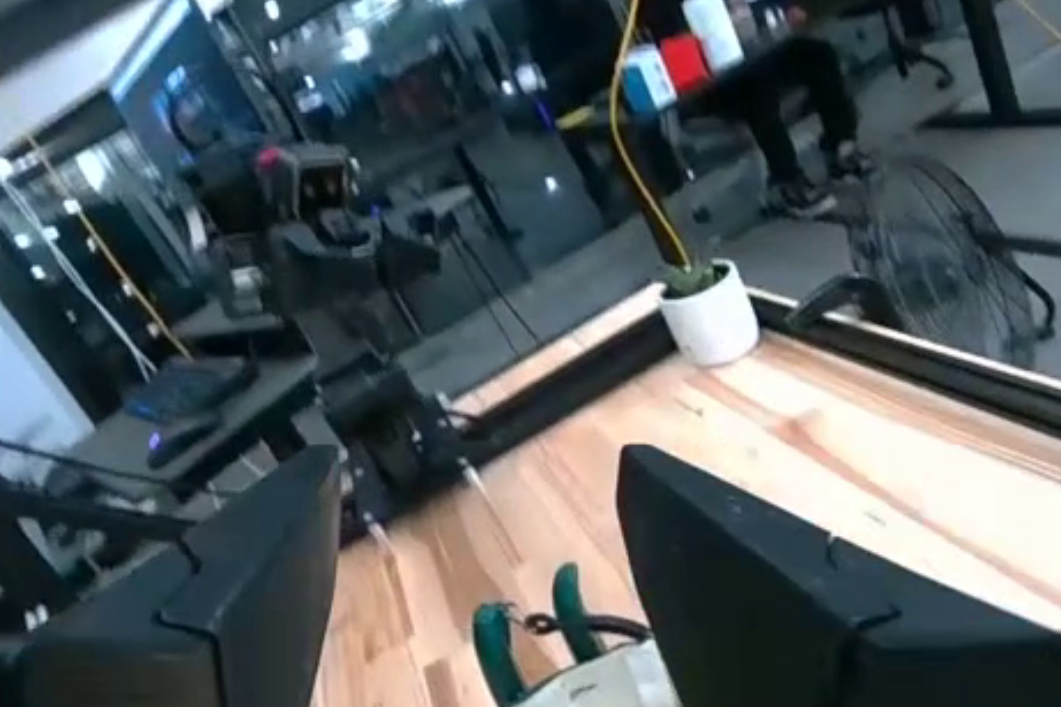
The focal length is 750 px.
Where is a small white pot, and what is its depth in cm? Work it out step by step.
Position in the image: (712, 318)
Edge pixels: (673, 335), (747, 298)
Size in the image = √((747 − 673)² + (335 − 298)²) = 83 px
Physical size ≈ 7.2 cm
Distance = focal length × physical size / size in the image = 750 × 7.2 / 83 = 65.1 cm
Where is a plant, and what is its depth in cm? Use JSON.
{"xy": [696, 277], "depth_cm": 68.6}
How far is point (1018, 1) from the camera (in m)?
3.64
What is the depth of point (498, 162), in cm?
390.5
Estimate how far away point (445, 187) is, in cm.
392.2
